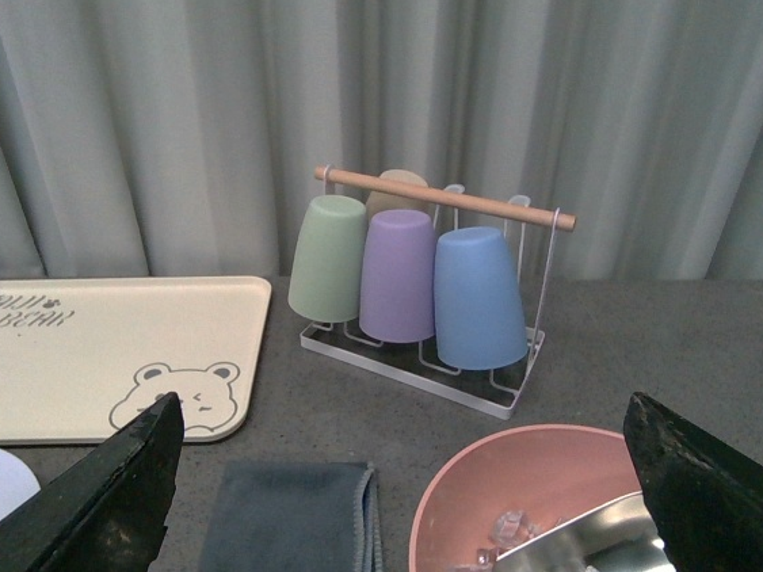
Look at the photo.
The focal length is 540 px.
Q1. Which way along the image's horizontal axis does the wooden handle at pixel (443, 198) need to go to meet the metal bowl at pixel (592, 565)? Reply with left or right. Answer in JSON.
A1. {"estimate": "right"}

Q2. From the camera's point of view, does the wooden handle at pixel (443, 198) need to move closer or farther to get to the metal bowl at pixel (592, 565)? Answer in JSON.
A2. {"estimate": "closer"}

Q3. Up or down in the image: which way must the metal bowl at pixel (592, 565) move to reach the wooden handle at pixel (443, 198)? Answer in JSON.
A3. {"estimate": "up"}

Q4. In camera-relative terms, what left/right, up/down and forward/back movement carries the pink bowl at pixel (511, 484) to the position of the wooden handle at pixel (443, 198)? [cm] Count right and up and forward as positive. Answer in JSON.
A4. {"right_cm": -1.5, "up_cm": 21.3, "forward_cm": 16.5}

